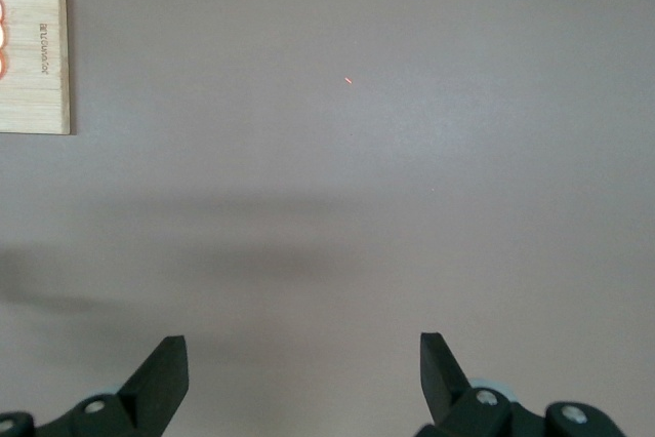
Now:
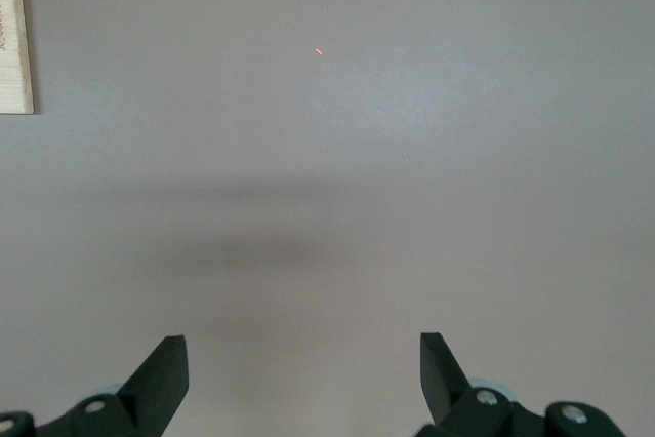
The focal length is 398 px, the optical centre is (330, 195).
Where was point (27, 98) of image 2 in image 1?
[64, 120]
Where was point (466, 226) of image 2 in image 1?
[491, 256]
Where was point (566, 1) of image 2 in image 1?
[594, 36]
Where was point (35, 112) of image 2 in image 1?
[71, 133]
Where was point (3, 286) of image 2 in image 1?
[30, 301]
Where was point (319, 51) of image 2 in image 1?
[348, 80]
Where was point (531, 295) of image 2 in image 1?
[557, 329]
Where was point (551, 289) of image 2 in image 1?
[578, 324]
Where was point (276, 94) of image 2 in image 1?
[304, 121]
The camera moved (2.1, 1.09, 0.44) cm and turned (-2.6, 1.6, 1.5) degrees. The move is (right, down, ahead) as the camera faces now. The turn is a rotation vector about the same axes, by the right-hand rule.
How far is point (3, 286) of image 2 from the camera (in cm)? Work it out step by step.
In image 1: (30, 301)
Lens distortion: small
With the camera's turn undone = (30, 301) rotated by (2.6, -1.6, -1.5) degrees = (19, 292)
Shift in x = 19 - 3 = 16 px
Pixels from centre = 19 - 330 = -311 px
Depth = (focal length * move right - pixels from centre * move ahead) / shift = (398 * 2.1 - (-311) * 0.44) / 16 = (835.8 - (-136.84)) / 16 = 972.64 / 16 = 60.8 cm
